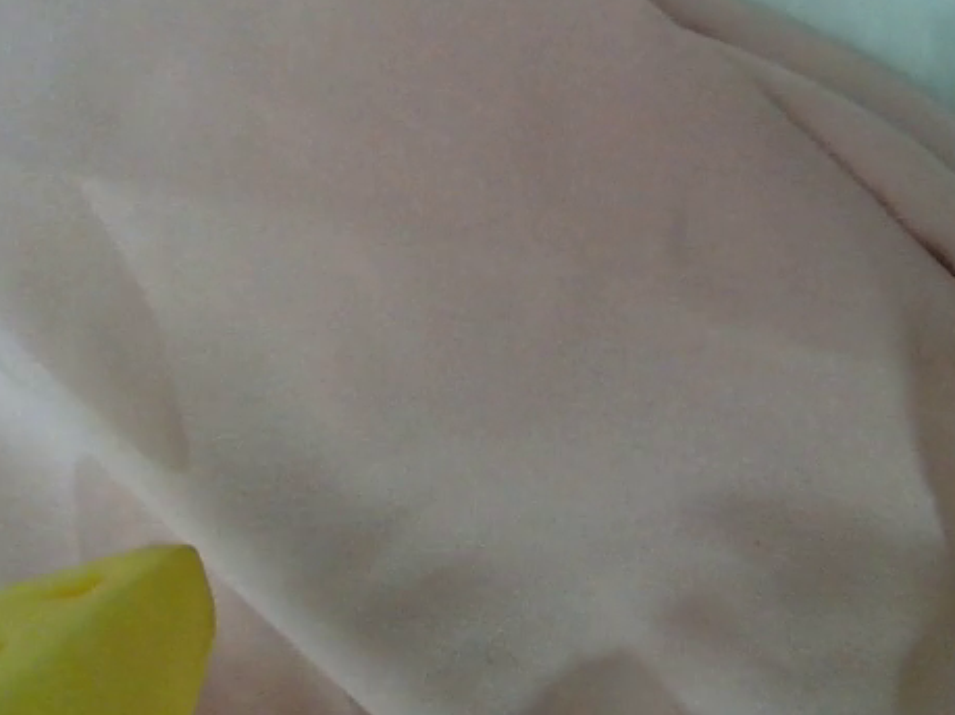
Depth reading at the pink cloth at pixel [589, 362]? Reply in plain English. 0.101 m from the camera.
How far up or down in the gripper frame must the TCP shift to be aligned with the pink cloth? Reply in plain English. 0.019 m up.
